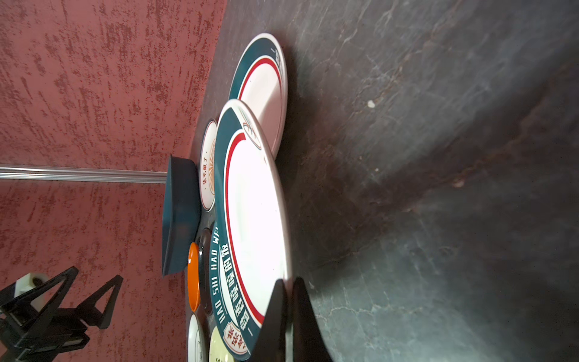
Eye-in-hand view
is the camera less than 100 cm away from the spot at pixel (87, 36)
yes

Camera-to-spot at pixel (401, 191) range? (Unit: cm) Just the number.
11.3

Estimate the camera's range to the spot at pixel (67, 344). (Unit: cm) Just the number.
31.8

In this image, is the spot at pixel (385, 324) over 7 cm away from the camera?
yes

